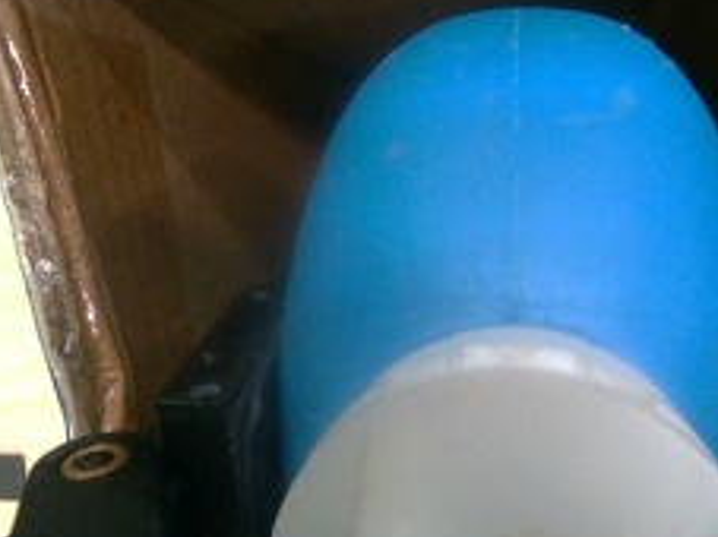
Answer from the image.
Input: Give me the range from the camera to the open cardboard box @ 153,187. [millimeters]
Output: 104 millimeters.
Input: what is distance of point 219,191 to the camera
[millimeters]
Output: 123 millimeters.
Input: Point 200,80 vs point 567,210, which is nearer the lens?
Output: Point 567,210.
Input: Estimate the depth separation of point 96,323 relative to the white cap @ 520,513. [millimeters]
Output: 35 millimeters.
Input: please estimate depth for point 188,45
[millimeters]
Output: 118 millimeters.
Input: Tell me if point 77,247 is beyond 200 millimeters from the camera. (Y/N)
Output: N.
Input: Looking at this photo, what's the depth of point 624,465? [millimeters]
Output: 52 millimeters.
